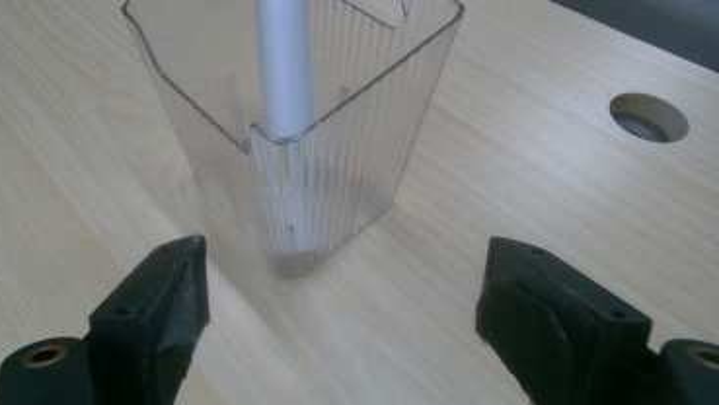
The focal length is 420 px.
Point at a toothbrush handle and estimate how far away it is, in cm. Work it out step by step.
Location: (285, 63)
Edge pixels: (261, 69), (310, 66)
Apparent size = sqrt((310 - 261)**2 + (69 - 66)**2) = 49 px
Physical size ~ 2.2 cm
Distance = focal length * physical size / apparent size = 420 * 2.2 / 49 = 18.9 cm
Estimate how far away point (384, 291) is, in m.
0.22
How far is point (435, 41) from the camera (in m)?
0.15
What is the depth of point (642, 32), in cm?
151.0
